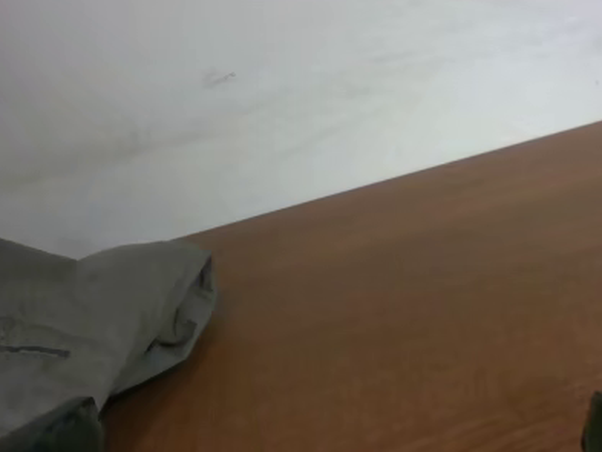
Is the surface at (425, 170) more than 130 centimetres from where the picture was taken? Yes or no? no
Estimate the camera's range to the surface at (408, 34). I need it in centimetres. 56.0 centimetres
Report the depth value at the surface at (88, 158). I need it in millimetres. 596 millimetres
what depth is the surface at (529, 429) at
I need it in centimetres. 26.6 centimetres
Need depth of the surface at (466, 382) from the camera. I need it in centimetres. 31.0 centimetres
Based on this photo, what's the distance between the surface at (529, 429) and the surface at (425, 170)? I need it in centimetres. 40.3 centimetres
